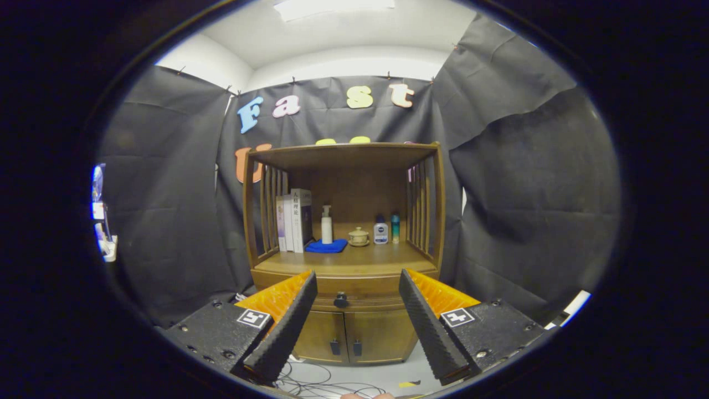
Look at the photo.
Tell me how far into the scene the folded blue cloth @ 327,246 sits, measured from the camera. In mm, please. Close to 635 millimeters.
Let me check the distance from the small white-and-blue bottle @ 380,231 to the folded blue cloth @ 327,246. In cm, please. approx 23.6 centimeters
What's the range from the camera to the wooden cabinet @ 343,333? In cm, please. It's roughly 38.9 centimeters from the lens.
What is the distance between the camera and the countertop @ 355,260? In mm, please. Around 546 millimeters.
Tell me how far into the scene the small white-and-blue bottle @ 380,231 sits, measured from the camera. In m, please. The depth is 0.733 meters.
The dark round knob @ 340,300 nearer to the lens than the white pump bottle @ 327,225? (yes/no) yes
